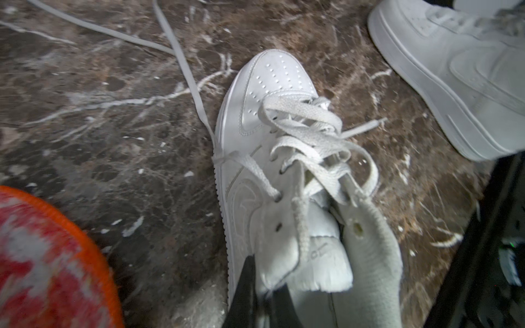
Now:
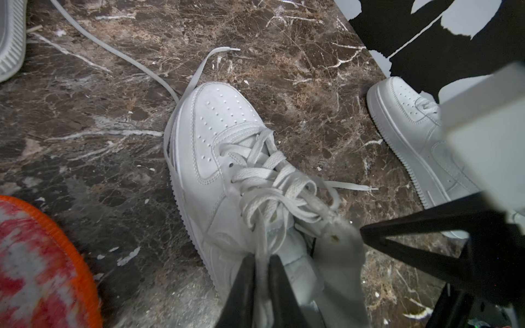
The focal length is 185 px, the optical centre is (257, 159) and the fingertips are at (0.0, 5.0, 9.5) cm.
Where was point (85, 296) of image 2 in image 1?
[95, 267]
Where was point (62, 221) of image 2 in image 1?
[58, 203]
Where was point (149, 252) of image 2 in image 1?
[153, 220]
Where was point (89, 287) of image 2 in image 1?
[97, 258]
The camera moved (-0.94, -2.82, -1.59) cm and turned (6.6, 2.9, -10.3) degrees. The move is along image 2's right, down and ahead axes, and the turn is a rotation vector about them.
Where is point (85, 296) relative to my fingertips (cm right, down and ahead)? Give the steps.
In image 1: (95, 267)
Lens distortion: small
With the camera's turn undone = (95, 267) rotated by (-6.6, -2.9, 10.3) degrees = (44, 268)
Disparity in x = 44 − 85 = -41 px
Pixels from centre = 44 − 257 = -213 px
Depth = (focal length × move right − pixels from centre × move ahead) / disparity = (185 × (-0.94) − (-213) × (-1.59)) / (-41) = (-173.9 − 338.67) / (-41) = -512.57 / (-41) = 12.5 cm
Right of the camera ≈ -11.7 cm
Down from the camera ≈ 8.8 cm
From the fingertips = (right, down, depth) − fingertips = (-11.7, 8.8, 12.5) − (0.0, 5.0, 9.5) = (-11.7, 3.8, 3.0) cm
Between the fingers? no
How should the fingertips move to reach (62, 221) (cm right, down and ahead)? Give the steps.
In image 1: (58, 203)
Lens distortion: small
With the camera's turn undone = (58, 203) rotated by (-6.6, -2.9, 10.3) degrees = (24, 189)
Disparity in x = 24 − 62 = -38 px
Pixels from centre = 24 − 257 = -233 px
Depth = (focal length × move right − pixels from centre × move ahead) / disparity = (185 × (-0.94) − (-233) × (-1.59)) / (-38) = (-173.9 − 370.47) / (-38) = -544.37 / (-38) = 14.3 cm
Right of the camera ≈ -15.2 cm
Down from the camera ≈ 4.6 cm
From the fingertips = (right, down, depth) − fingertips = (-15.2, 4.6, 14.3) − (0.0, 5.0, 9.5) = (-15.2, -0.4, 4.8) cm
Between the fingers? no
